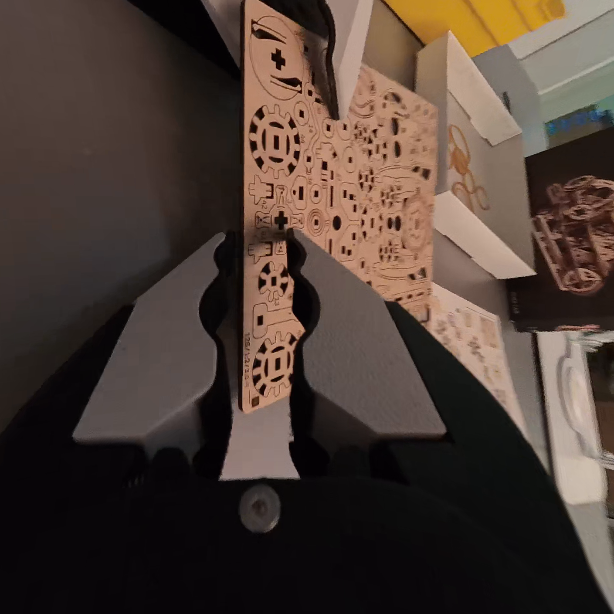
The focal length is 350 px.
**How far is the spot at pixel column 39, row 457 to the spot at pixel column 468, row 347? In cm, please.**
I'd say 31cm.

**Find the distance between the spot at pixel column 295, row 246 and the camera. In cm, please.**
Looks like 12cm.

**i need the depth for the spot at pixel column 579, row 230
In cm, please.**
Roughly 37cm from the viewpoint.

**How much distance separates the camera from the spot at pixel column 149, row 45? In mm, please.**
145mm from the camera.

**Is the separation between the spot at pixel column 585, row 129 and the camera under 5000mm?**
yes

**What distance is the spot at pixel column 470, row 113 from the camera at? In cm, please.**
Its depth is about 40cm.

